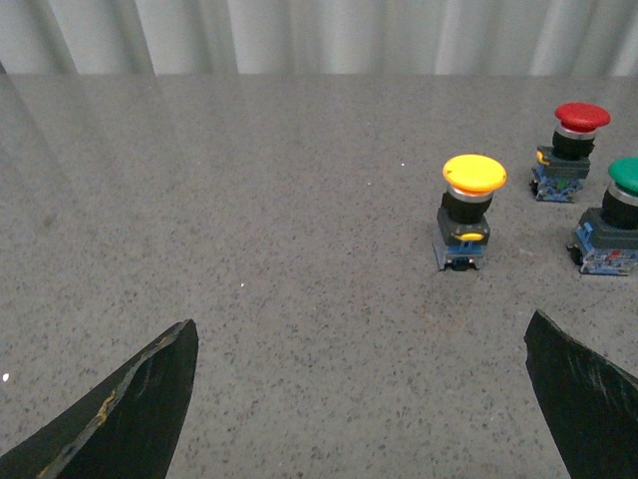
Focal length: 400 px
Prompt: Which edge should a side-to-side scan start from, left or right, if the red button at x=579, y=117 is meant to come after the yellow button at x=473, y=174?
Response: left

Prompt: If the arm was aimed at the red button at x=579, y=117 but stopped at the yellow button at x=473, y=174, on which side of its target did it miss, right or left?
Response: left

